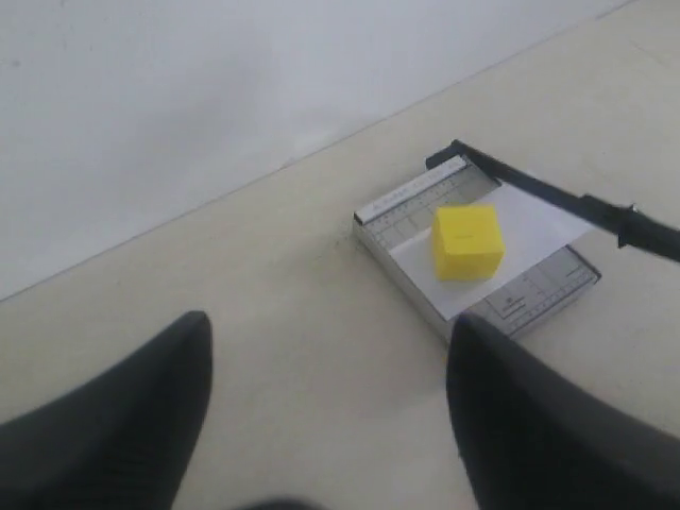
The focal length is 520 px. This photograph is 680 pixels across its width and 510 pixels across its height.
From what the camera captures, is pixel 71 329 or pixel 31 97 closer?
pixel 31 97

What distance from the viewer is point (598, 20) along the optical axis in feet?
2.838

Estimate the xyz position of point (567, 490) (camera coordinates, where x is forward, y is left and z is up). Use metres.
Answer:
(0.070, -0.030, -0.034)

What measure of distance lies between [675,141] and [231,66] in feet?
1.964

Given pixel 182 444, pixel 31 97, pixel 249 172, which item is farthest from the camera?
pixel 249 172

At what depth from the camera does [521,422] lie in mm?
86

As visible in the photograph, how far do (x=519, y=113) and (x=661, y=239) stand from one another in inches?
13.22

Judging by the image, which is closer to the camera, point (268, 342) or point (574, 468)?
point (574, 468)

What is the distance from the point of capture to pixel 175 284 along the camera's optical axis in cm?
63.6

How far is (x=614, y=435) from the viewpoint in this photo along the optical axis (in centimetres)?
7.1

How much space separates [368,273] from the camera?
2.070 feet

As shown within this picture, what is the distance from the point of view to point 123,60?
48.2cm

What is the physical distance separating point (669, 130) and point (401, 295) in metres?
0.458

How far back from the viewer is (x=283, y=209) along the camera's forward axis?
2.257ft

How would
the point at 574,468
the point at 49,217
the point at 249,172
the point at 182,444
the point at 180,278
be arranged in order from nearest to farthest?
the point at 574,468, the point at 182,444, the point at 49,217, the point at 180,278, the point at 249,172

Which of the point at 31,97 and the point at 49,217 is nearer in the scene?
the point at 31,97

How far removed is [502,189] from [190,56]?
391mm

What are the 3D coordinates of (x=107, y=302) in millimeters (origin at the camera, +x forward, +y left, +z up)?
(627, 274, -84)

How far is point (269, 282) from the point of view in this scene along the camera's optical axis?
2.069 feet

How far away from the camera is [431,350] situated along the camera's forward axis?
576 millimetres

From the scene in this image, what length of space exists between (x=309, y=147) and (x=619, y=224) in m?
0.396

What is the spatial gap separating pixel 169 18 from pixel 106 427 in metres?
0.477

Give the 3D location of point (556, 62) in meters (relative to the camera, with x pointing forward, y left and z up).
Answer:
(0.818, -0.339, 0.262)
